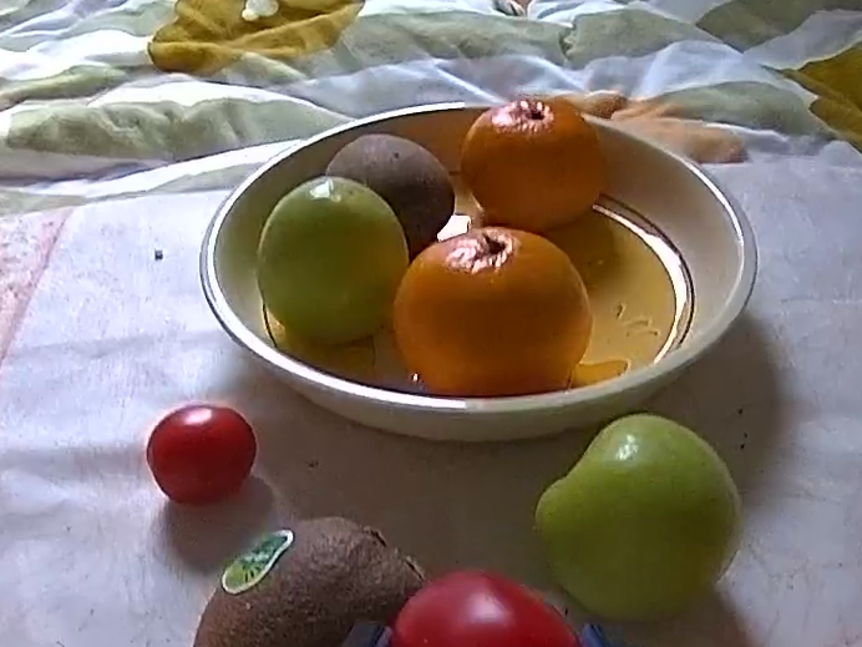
Q: A curtain drawn sideways across the camera's view hides the small red fruit @ (203,448) sooner than the green apple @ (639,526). Was it drawn from the right or left?
A: Left.
Q: Looking at a transparency of this image from the side where it reads correctly, is the small red fruit @ (203,448) to the left or right?
A: Left.
Q: Which sideways nudge to the green apple is the risky one with the brown kiwi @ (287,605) nearby, left or right from the camera's view?
A: Left.
Q: If the image were mirrored left to right before planning, on which side, left or right, would the brown kiwi appear?
A: Right.
